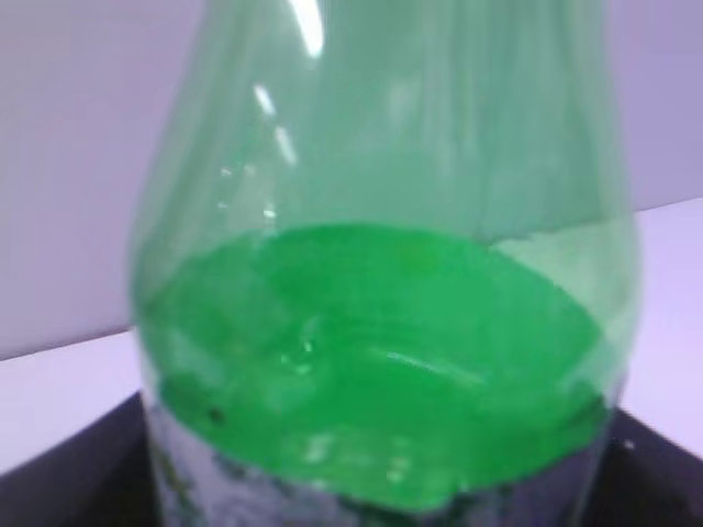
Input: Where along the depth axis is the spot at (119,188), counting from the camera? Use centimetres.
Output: Around 31.5 centimetres.
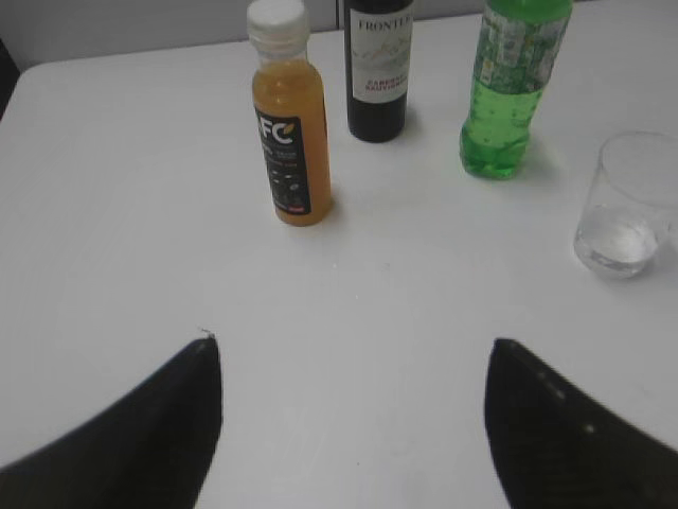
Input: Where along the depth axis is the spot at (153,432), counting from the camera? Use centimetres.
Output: Around 8.3 centimetres.
